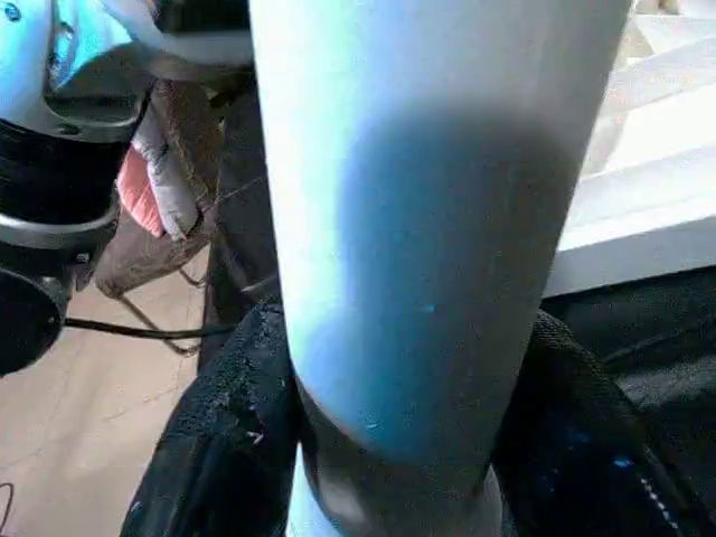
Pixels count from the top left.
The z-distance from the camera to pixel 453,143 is 2 inches.
